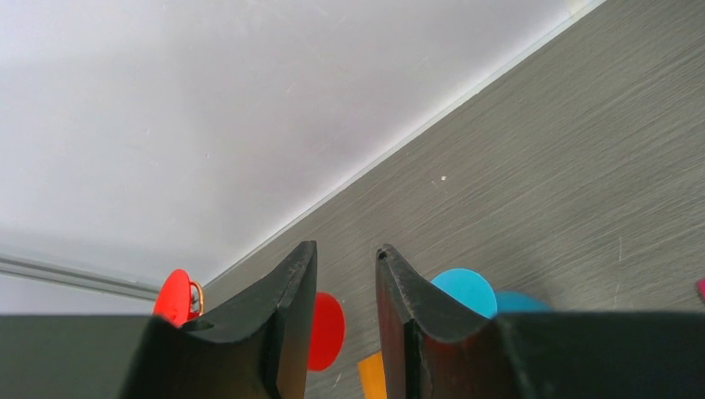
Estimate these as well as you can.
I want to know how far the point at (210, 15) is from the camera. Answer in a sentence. I'd estimate 50.0 cm.
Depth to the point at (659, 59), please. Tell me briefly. Roughly 47.2 cm.
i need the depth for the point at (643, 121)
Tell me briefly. Approximately 46.0 cm.
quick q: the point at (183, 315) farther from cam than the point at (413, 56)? no
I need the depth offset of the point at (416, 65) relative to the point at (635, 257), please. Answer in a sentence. The gap is 19.1 cm.
